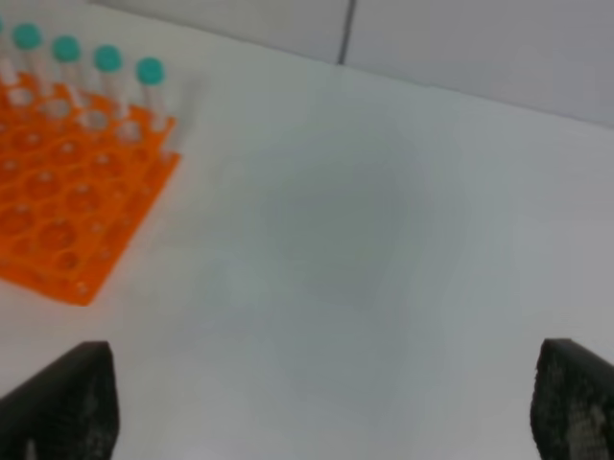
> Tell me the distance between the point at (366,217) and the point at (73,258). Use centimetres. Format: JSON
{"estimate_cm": 24.9}
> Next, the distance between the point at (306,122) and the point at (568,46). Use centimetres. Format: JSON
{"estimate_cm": 26.0}
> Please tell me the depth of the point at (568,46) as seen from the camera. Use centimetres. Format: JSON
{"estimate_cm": 56.4}
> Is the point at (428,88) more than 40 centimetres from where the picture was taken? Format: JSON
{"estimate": true}
